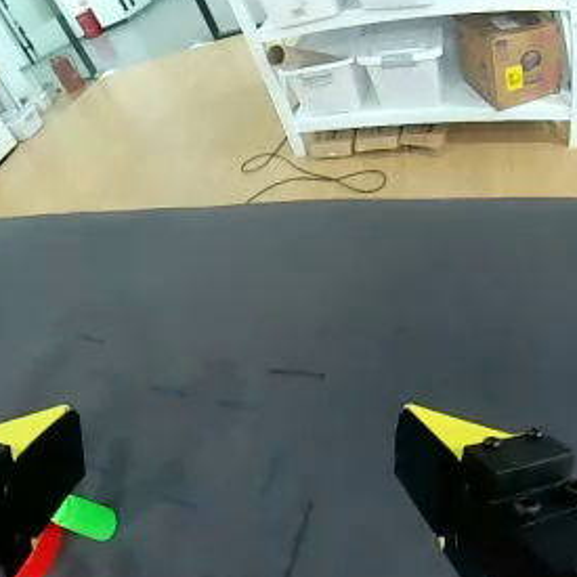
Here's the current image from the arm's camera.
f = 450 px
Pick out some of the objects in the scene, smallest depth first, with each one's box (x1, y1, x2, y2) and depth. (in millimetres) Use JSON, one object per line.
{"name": "green plastic cup", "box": [52, 495, 117, 541], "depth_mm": 248}
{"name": "cardboard box", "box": [455, 13, 564, 109], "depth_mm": 1078}
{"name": "white storage bin", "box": [357, 23, 443, 109], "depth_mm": 1259}
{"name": "white metal shelf", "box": [294, 73, 571, 132], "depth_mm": 1298}
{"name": "cardboard box", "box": [399, 124, 447, 151], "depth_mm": 1403}
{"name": "white storage bin", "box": [277, 36, 365, 115], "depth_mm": 1412}
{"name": "cardboard box", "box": [355, 126, 399, 153], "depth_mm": 1507}
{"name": "cardboard box", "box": [304, 130, 355, 159], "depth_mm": 1617}

